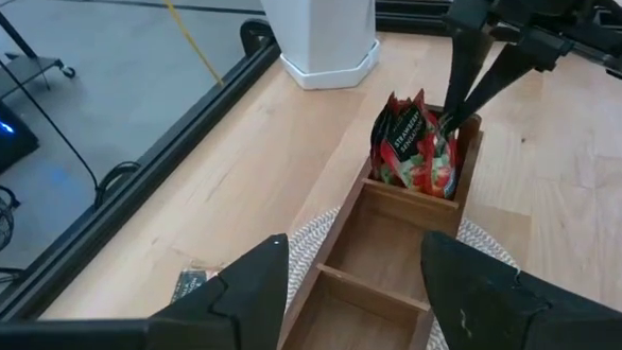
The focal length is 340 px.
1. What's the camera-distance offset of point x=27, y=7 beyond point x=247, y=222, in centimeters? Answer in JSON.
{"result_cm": 335.3}
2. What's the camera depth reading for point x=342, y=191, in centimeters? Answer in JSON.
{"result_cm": 32.4}
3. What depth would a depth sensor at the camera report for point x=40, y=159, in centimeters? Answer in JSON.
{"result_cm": 188.6}
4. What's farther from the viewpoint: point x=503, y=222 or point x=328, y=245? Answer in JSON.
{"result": "point x=503, y=222"}
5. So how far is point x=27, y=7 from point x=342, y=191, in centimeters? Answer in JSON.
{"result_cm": 482.2}
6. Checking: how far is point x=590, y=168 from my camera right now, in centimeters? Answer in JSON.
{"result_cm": 29.5}
